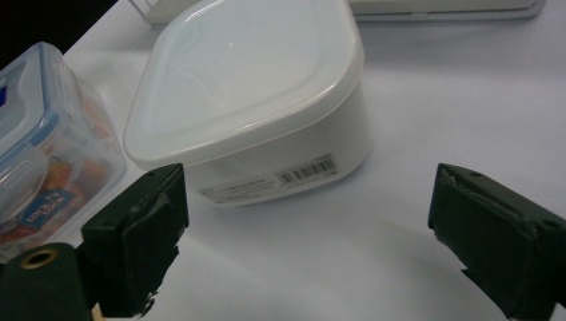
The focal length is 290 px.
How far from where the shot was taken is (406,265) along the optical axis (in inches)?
4.82

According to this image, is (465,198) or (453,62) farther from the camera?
(453,62)

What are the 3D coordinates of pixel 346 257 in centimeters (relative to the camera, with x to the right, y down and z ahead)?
(3.0, 4.5, 13.4)

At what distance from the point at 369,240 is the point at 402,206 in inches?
0.88

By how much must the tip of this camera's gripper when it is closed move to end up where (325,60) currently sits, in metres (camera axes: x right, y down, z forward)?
(0.008, -0.046, 0.002)

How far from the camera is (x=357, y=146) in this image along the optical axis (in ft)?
0.457

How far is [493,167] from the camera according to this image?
0.422 ft

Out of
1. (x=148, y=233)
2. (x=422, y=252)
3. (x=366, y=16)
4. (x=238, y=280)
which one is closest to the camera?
(x=148, y=233)

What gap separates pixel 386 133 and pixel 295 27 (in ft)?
0.241

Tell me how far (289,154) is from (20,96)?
0.222 metres

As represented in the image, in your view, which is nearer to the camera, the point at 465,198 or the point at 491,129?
the point at 465,198

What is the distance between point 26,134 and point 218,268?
14.6 cm

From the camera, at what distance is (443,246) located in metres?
0.121

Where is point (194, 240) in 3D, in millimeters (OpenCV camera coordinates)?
(-53, 48, 173)

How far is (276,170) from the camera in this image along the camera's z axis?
0.449 feet

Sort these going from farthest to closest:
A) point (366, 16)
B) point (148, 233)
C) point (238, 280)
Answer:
point (366, 16) > point (238, 280) > point (148, 233)

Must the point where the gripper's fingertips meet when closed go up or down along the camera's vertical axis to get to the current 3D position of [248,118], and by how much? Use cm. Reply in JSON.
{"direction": "up", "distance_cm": 2.3}

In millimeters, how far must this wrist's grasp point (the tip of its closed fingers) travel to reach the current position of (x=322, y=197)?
46

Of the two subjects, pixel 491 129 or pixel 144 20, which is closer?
pixel 491 129

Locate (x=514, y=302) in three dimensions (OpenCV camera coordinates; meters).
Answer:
(0.050, 0.031, 0.062)

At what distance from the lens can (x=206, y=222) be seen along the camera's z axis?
176 mm

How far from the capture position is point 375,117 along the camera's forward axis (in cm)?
16.8

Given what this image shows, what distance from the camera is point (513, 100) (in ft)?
0.460

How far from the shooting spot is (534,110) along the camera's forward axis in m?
0.134

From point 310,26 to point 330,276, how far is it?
0.114m

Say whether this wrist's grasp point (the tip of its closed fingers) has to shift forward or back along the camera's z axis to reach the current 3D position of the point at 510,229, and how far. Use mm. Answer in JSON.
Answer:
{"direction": "back", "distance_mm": 51}

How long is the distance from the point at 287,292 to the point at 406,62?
0.150 metres
